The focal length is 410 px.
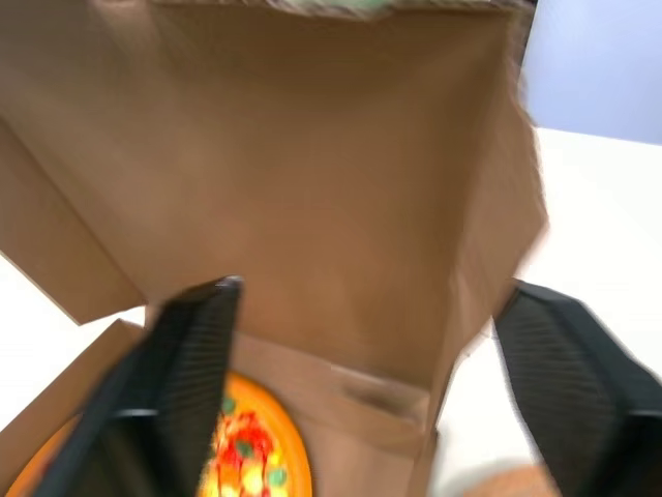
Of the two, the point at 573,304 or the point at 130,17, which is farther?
the point at 130,17

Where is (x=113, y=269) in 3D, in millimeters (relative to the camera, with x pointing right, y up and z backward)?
(-132, -12, -243)

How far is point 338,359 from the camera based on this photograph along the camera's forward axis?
9.33 inches

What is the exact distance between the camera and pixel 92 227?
0.735 ft

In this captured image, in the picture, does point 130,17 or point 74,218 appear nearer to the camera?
point 130,17

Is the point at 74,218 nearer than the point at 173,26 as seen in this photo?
No

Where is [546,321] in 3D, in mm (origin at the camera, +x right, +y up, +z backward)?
(40, -13, -75)

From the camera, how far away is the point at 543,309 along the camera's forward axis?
76mm

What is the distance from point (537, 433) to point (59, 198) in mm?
226

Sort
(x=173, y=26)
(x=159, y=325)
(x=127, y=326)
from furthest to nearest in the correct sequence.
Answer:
(x=127, y=326) → (x=173, y=26) → (x=159, y=325)

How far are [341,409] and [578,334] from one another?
0.635 feet

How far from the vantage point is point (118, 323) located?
0.897 ft

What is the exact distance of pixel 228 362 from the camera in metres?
0.088

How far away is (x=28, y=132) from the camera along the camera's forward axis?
176mm

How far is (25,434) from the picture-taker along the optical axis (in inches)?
8.97

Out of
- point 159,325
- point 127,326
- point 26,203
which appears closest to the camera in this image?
point 159,325

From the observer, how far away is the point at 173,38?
0.359 ft

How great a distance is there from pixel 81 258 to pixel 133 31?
0.504 ft

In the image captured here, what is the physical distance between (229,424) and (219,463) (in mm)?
21

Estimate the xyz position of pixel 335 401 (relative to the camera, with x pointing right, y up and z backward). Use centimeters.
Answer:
(0.2, -9.0, -24.2)

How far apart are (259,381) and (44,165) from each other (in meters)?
0.165

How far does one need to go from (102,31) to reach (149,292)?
0.562 feet

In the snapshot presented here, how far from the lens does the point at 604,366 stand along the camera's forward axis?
6.3cm
